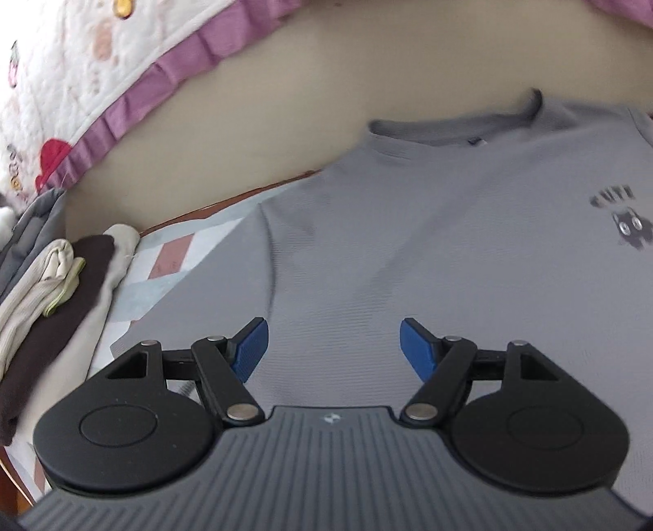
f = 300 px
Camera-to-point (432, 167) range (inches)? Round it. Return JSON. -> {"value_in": 11}
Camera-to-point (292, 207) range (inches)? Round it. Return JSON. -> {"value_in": 12}
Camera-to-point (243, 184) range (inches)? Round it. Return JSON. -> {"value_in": 15}
